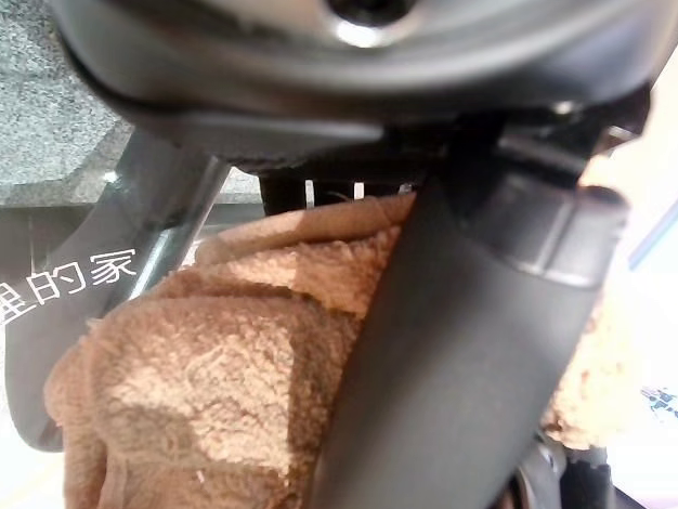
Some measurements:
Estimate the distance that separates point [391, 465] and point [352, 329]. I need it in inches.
Looks like 1.2 inches.
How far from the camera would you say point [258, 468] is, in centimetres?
8.1 centimetres, roughly.
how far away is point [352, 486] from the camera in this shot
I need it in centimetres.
Approximately 7.1 centimetres.
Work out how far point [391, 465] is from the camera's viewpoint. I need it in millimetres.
Point [391, 465] sits about 68 millimetres away.
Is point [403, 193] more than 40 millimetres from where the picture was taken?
yes
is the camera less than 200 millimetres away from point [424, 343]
yes
